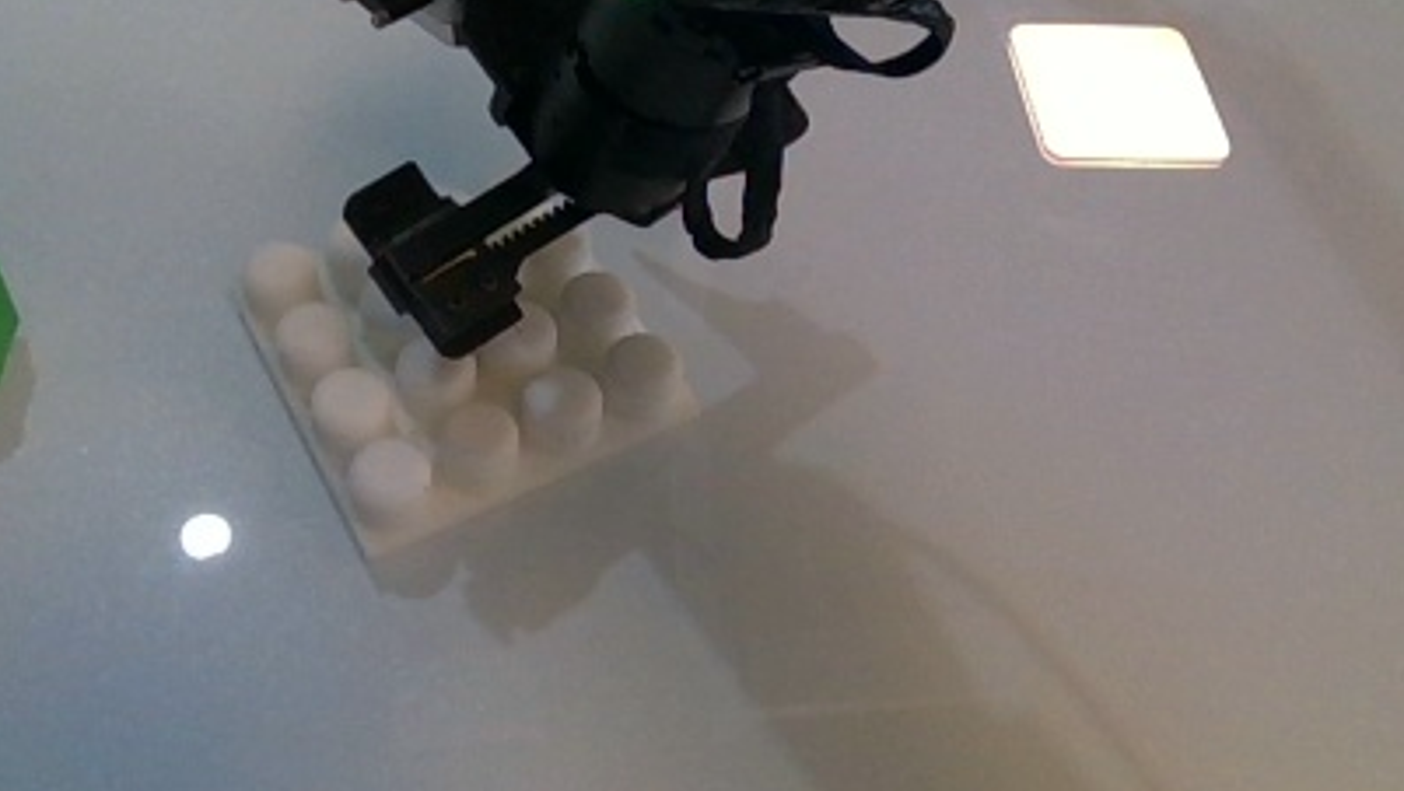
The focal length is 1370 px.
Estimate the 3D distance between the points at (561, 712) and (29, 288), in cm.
25.8
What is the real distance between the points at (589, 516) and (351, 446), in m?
0.090
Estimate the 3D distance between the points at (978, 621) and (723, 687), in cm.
8.9
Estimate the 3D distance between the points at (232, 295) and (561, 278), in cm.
12.8
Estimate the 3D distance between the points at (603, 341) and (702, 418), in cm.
4.4
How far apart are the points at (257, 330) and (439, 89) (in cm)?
12.8
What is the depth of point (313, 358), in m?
0.484
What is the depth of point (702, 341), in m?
0.515
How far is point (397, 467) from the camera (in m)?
0.462
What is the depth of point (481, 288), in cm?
41.6
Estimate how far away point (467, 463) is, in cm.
46.1
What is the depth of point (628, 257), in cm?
53.0
